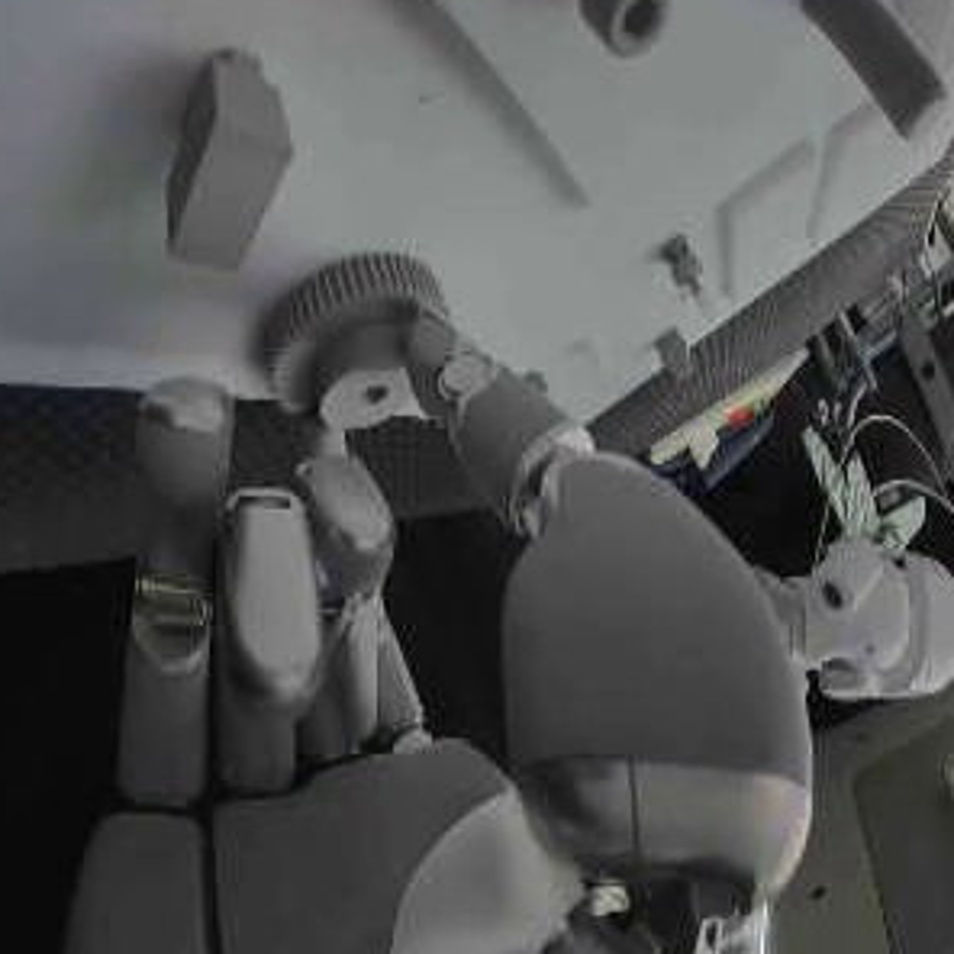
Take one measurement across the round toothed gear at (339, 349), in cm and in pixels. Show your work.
Real span ≈ 4.9 cm
Opposite edges: (304, 411), (392, 257)
Span in the image = sqrt((392 - 304)^2 + (411 - 257)^2) = 177 px
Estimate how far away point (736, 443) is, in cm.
161.1
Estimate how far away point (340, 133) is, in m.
0.076
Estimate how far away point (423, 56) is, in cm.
6.8
